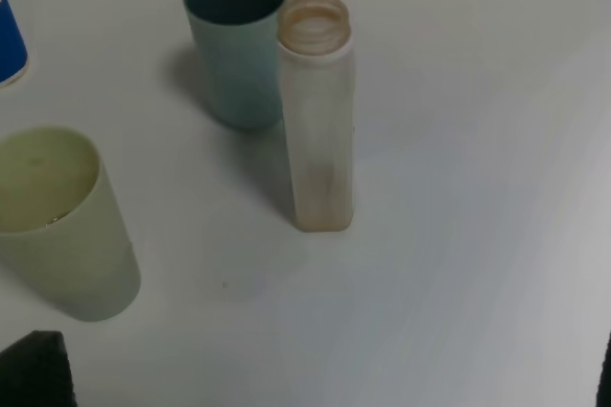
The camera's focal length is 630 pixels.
Must the end effector translate rightward to align with the cup at x=56, y=230? (yes/no)
Answer: no
Still short of the cup at x=56, y=230 after the jaws advance 10 cm straight ahead? (yes/no)
Answer: yes
Looking through the gripper camera, what's the vertical distance between the gripper's aim line and the bottle at x=316, y=58, in centimetres? Reply in plain English.
Answer: Shift 3.0 cm up to line up.
How far must I push the gripper forward so the fingertips line up with the bottle at x=316, y=58, in centimetres? Reply in plain English.
Answer: Approx. 21.5 cm.
